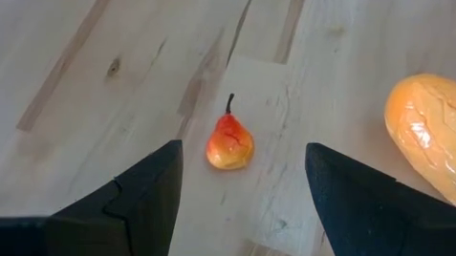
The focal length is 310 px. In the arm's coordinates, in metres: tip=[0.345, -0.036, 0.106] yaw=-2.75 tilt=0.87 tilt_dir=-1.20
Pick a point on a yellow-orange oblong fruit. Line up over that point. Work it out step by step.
Yellow-orange oblong fruit: pixel (453, 140)
Where the gripper would land: (229, 207)
Error right in the image ≈ 0.115 m
Error up in the image ≈ 0.023 m
Image right, in the arm's axes = (cos(yaw), sin(yaw)) = (cos(-2.75), sin(-2.75)) = (-0.924, -0.382)
Image up, in the arm's axes = (-sin(yaw), cos(yaw)) = (0.382, -0.924)
Move = error right · image right + error up · image up = 0.115 · (-0.924, -0.382) + 0.023 · (0.382, -0.924) = (-0.097, -0.065) m
Target = tip + move = (0.345, -0.036) + (-0.097, -0.065) = (0.248, -0.101) m
Distance to move = √((-0.097)² + (-0.065)²) = 0.117 m
Lined up already (within 0.02 m)? 0.117 ≥ 0.02, so no
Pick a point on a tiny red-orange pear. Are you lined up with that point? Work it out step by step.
Tiny red-orange pear: pixel (229, 142)
Where the gripper would land: (229, 207)
Error right in the image ≈ -0.001 m
Error up in the image ≈ 0.033 m
Image right, in the arm's axes = (cos(yaw), sin(yaw)) = (cos(-2.75), sin(-2.75)) = (-0.924, -0.382)
Image up, in the arm's axes = (-sin(yaw), cos(yaw)) = (0.382, -0.924)
Move = error right · image right + error up · image up = -0.001 · (-0.924, -0.382) + 0.033 · (0.382, -0.924) = (0.014, -0.030) m
Target = tip + move = (0.345, -0.036) + (0.014, -0.030) = (0.359, -0.066) m
Distance to move = √(0.014² + (-0.030)²) = 0.033 m
Lined up (within 0.02 m)? 0.033 ≥ 0.02, so no
